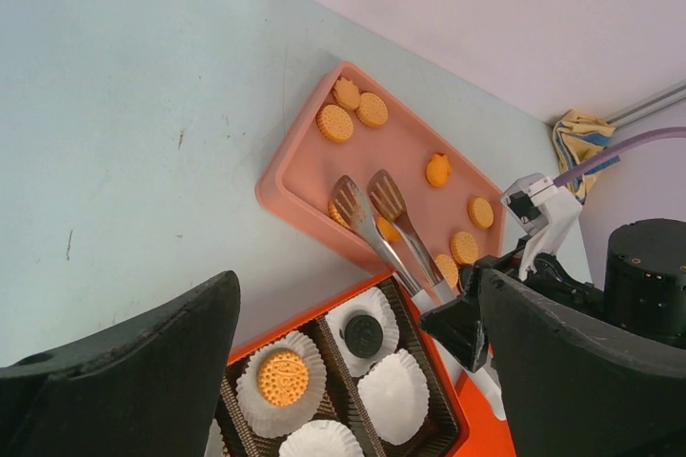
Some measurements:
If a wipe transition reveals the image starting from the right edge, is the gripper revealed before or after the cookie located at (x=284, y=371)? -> before
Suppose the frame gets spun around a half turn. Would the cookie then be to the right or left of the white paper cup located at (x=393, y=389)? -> right
